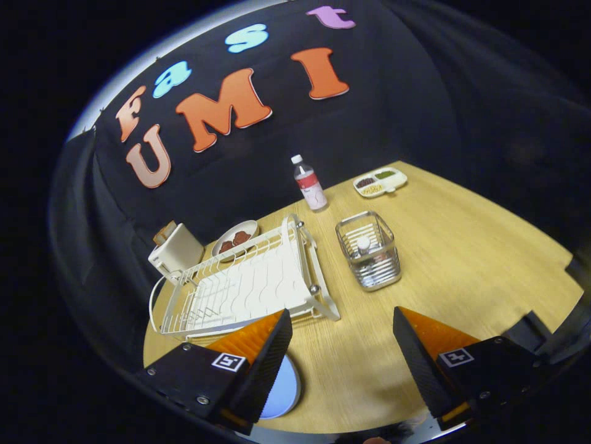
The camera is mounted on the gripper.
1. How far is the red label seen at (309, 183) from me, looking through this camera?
Depth: 53.3 centimetres.
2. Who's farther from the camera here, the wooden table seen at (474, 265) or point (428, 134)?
Point (428, 134).
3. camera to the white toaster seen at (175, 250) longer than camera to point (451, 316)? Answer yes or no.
yes
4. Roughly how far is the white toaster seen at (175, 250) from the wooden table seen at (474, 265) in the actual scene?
Close to 76.9 centimetres.
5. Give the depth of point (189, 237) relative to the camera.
Point (189, 237) sits about 69.0 centimetres away.
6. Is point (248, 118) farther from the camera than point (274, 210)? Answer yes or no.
no
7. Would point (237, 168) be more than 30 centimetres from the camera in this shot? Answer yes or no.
yes
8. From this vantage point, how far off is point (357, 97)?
58.1 centimetres or so.
